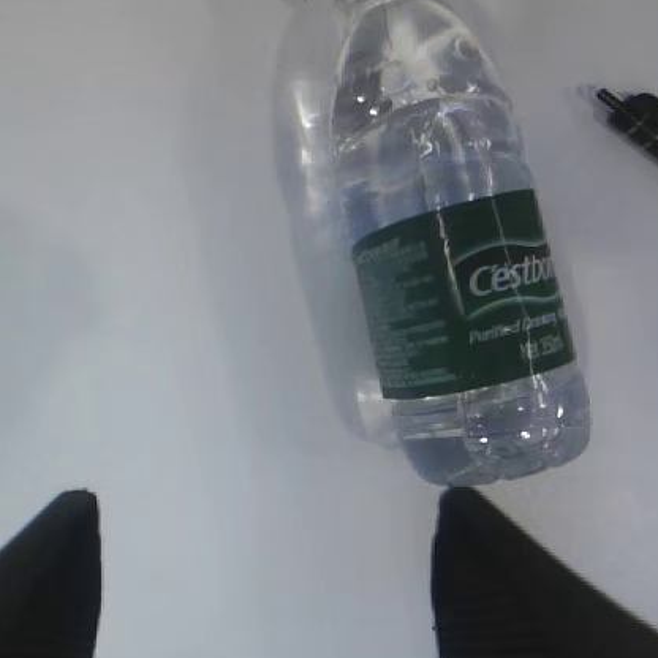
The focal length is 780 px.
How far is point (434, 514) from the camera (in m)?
0.284
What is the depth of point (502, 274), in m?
0.225
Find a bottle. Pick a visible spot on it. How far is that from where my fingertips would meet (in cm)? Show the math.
Where the fingertips would meet: at (266, 544), depth: about 12.0 cm
Bottle: at (467, 321), depth: about 22.5 cm
Ahead = object depth - fingertip depth = 22.5 - 12.0 = 10.5 cm
Right of the fingertips: about 6.0 cm
Down from the fingertips: about -3.7 cm
Total distance = sqrt(ahead^2 + right^2 + down^2) = sqrt(10.5^2 + 6.0^2 + (-3.7)^2) = 12.6 cm
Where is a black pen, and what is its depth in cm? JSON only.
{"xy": [639, 116], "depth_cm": 27.4}
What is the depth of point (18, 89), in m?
0.282
